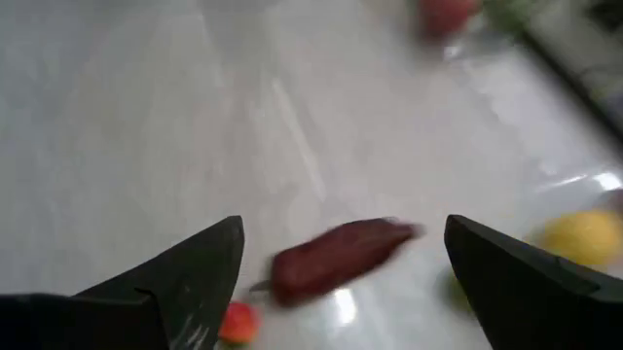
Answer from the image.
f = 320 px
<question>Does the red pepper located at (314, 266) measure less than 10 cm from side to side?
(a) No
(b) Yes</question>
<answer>b</answer>
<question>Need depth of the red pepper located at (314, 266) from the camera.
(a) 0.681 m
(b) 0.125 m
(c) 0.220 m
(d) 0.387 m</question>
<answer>c</answer>
